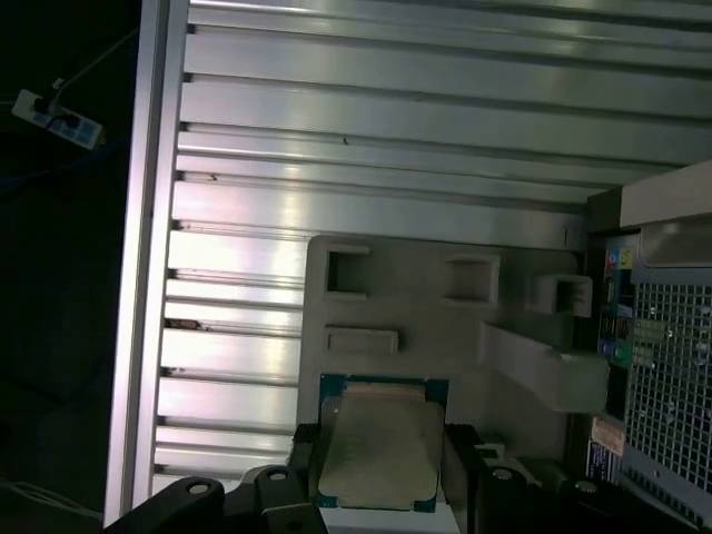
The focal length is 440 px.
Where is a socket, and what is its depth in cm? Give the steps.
Pixel: (80, 130)
Edges: (53, 132), (64, 108)
Size in pixels = √((64 - 53)² + (132 - 108)²) = 26 px
Real size ≈ 7.0 cm
Distance = focal length · real size / size in pixels = 440 · 7.0 / 26 = 118.5 cm
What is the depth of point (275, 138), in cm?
35.5
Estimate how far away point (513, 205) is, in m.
0.36
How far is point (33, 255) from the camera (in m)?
1.15
